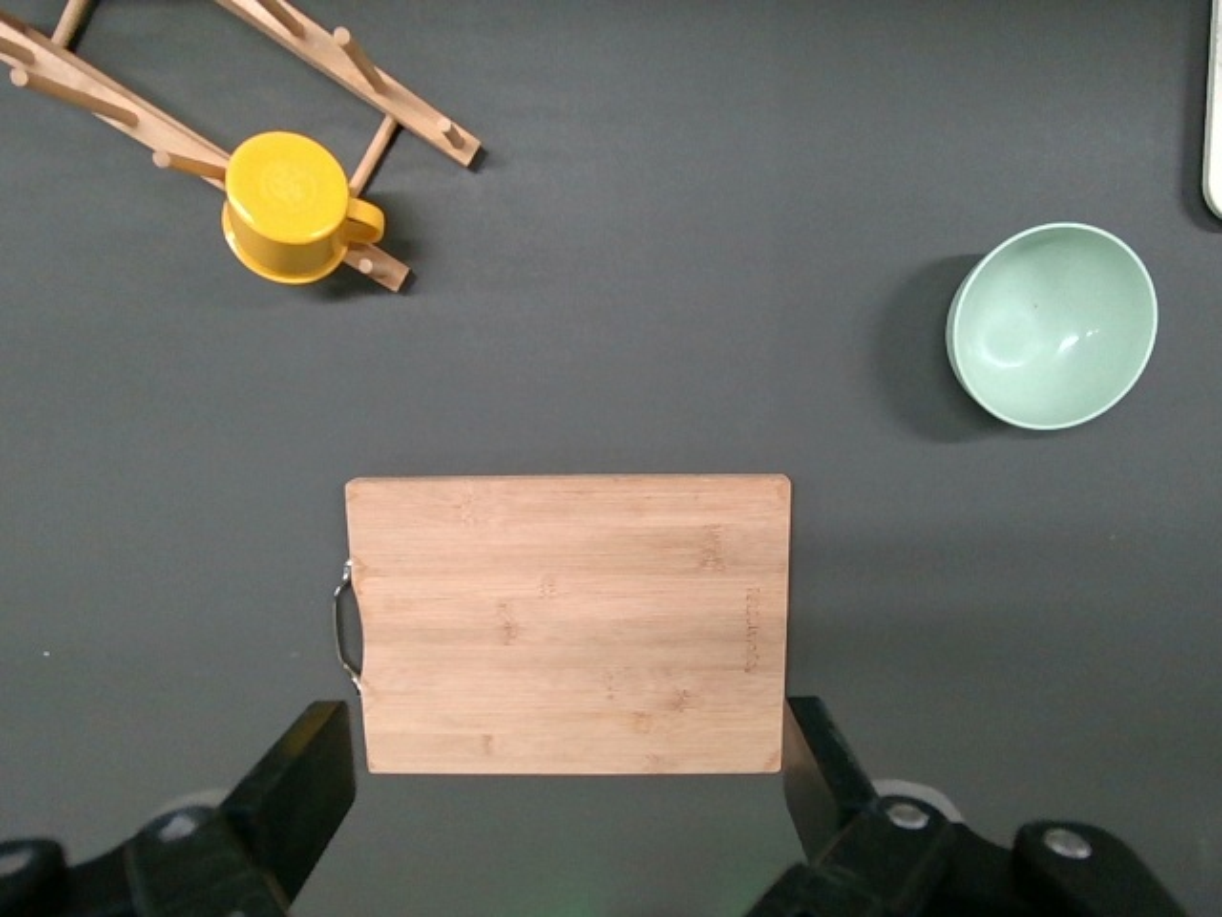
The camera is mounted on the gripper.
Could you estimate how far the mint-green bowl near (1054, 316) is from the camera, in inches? about 20.8 in
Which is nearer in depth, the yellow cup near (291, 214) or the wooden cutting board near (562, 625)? the yellow cup
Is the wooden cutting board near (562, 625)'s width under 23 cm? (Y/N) N
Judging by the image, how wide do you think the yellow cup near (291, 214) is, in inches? about 3.6 in
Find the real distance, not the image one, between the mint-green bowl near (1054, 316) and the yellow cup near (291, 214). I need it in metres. about 0.517 m
